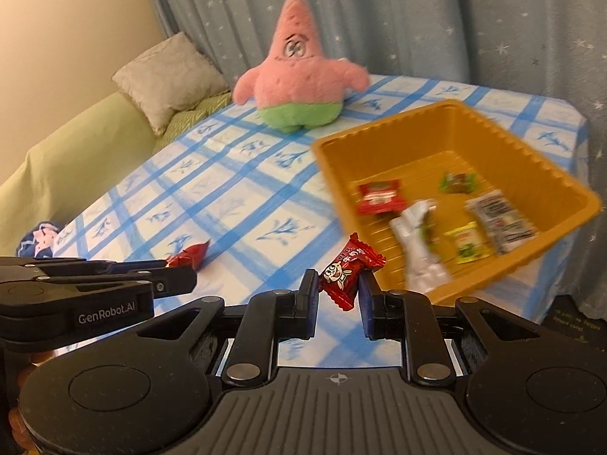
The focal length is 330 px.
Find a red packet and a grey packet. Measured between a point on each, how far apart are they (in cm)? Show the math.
Red packet: at (379, 196), depth: about 34.5 cm
Grey packet: at (502, 221), depth: about 28.5 cm
Difference in the image plane: about 11.6 cm
Depth difference = 34.5 - 28.5 = 6.0 cm
Straight-line distance = sqrt(difference in the image plane^2 + depth difference^2) = sqrt(11.6^2 + 6.0^2) = 13.1 cm
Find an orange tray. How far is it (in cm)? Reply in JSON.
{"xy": [430, 126], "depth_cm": 42.0}
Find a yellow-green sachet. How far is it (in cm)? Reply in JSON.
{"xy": [467, 243], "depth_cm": 29.1}
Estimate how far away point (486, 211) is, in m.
0.301
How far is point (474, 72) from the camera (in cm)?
66.4
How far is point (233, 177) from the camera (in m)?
0.530
